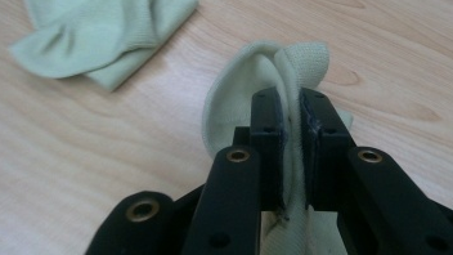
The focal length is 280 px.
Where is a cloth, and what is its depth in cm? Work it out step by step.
Location: (107, 13)
Edges: (26, 5), (174, 31)
Size in pixels = sqrt((174 - 26)^2 + (31 - 5)^2) = 150 px
Physical size ≈ 8.5 cm
Depth = focal length * physical size / size in pixels = 280 * 8.5 / 150 = 15.9 cm
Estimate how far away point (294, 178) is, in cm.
9.0
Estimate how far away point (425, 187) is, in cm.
14.5
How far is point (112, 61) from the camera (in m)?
0.15
